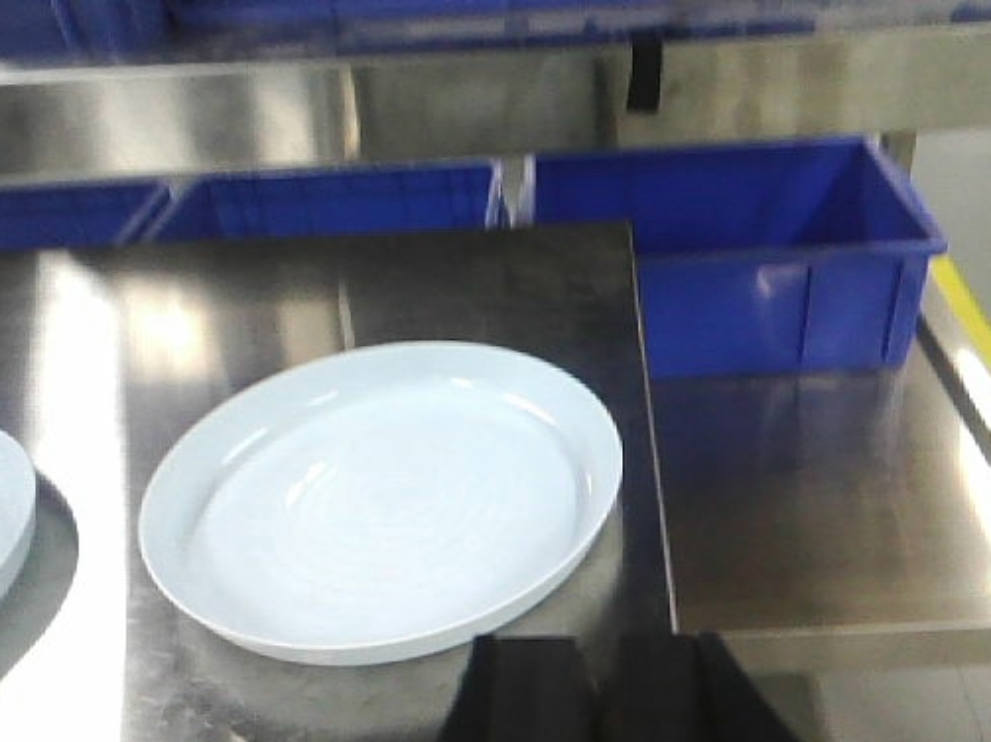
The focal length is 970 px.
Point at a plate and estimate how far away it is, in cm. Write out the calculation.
Pixel: (383, 500)
Opposite edges: (146, 563), (620, 444)
Span in the image = √((620 - 146)² + (563 - 444)²) = 489 px
Actual span ≈ 17.8 cm
Distance from the camera = focal length × actual span / span in the image = 970 × 17.8 / 489 = 35.3 cm
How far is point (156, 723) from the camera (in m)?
0.31
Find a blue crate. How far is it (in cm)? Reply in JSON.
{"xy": [773, 231], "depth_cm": 137.9}
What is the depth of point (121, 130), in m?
0.55
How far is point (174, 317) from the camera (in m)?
0.52
